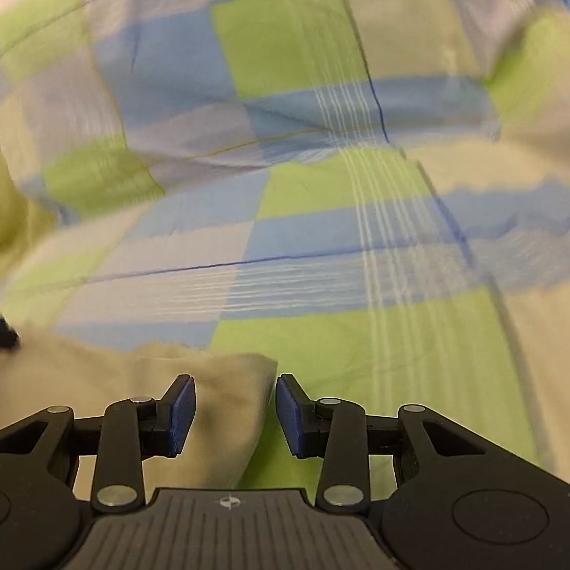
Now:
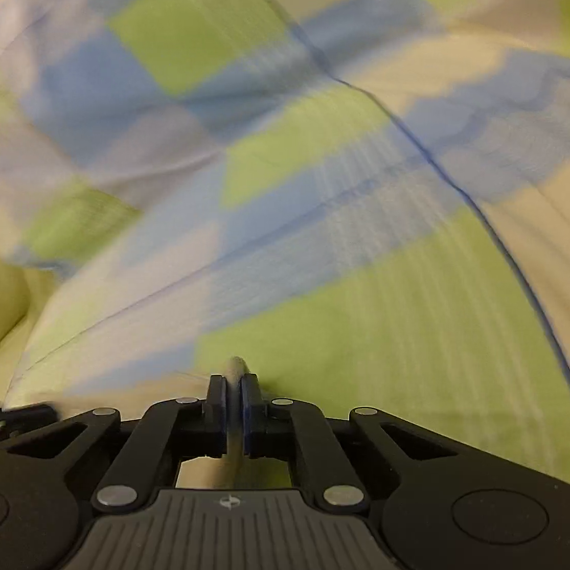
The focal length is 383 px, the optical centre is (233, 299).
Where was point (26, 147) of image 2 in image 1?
[84, 88]
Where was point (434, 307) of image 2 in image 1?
[444, 354]
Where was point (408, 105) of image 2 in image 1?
[451, 188]
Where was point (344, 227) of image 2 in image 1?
[376, 270]
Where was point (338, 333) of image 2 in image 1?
[359, 352]
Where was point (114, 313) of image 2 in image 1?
[122, 273]
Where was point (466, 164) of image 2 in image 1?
[491, 255]
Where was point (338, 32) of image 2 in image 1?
[407, 102]
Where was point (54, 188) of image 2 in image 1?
[95, 137]
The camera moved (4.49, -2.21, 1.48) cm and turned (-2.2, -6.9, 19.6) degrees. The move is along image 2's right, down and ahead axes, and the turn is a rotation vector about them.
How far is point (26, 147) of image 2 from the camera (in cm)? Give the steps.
Match in image 1: (84, 88)
Lens distortion: too large to triangulate
Depth by eye ≈ 44.0 cm
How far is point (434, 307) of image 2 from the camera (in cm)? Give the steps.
Match in image 1: (444, 354)
Lens distortion: too large to triangulate
Depth by eye ≈ 14.0 cm
